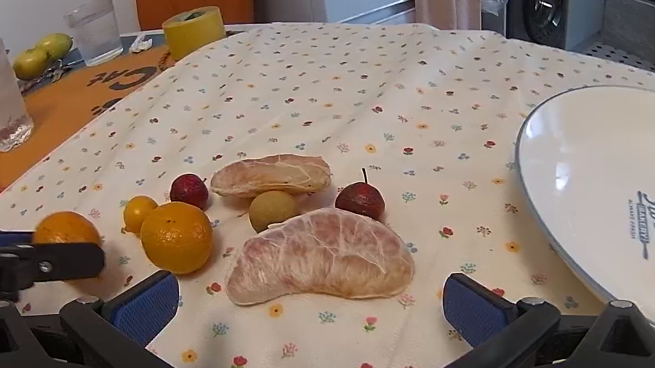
- Suppose you trimmed away the left half of the picture. Would most of the white plate located at (602, 143) remain?
(A) yes
(B) no
- A
- To hold on to the part of the white plate located at (602, 143) with a single half-width crop, which side should I cut away, left or right?
(A) left
(B) right
- A
